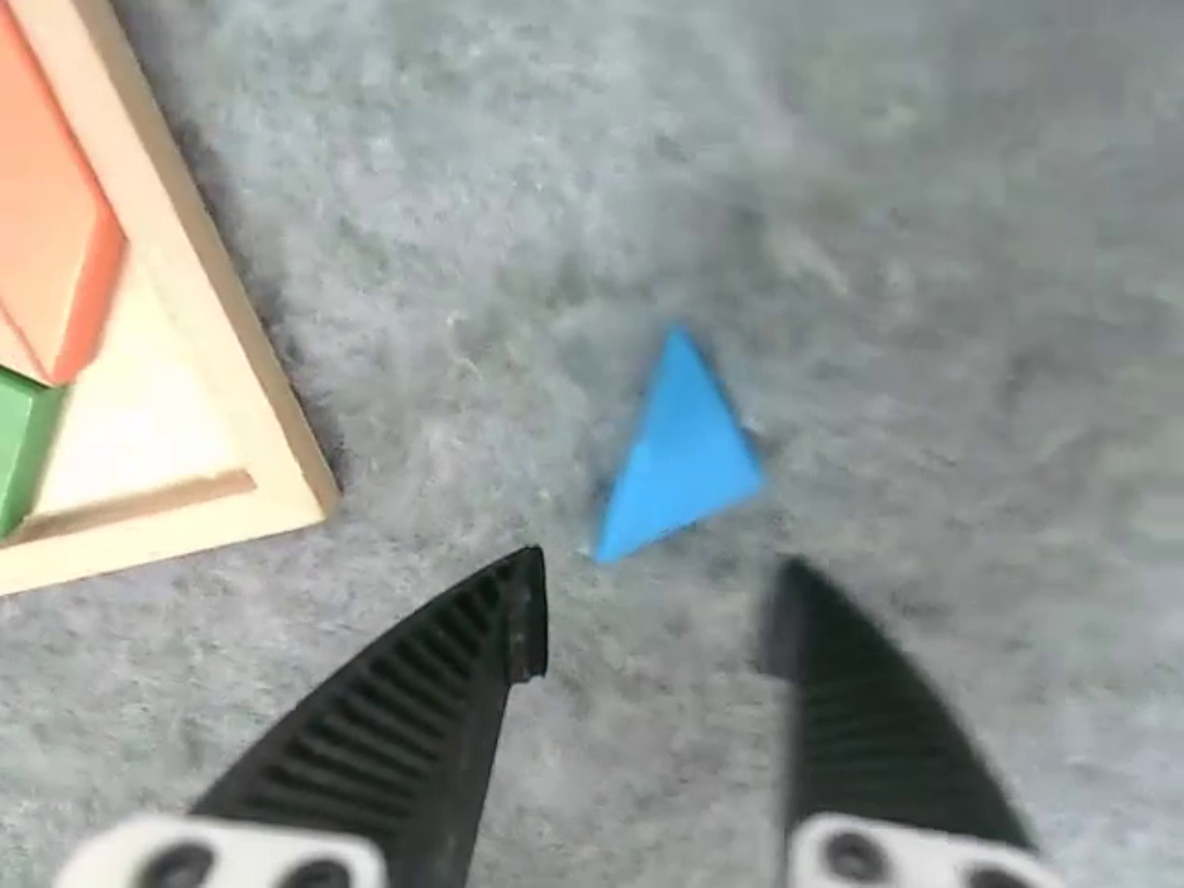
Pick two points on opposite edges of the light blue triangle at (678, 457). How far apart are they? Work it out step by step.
Real span ≈ 2.6 cm
Opposite edges: (633, 441), (758, 486)
Apparent span = √((758 - 633)² + (486 - 441)²) = 133 px
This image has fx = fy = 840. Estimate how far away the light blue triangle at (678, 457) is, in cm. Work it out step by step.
Depth = focal length × real span / apparent span = 840 × 2.6 / 133 = 16.4 cm
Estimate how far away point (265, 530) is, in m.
0.167
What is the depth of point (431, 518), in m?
0.172
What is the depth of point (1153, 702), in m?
0.188
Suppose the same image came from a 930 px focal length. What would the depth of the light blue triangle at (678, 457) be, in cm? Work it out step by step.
Depth = focal length × real span / apparent span = 930 × 2.6 / 133 = 18.2 cm
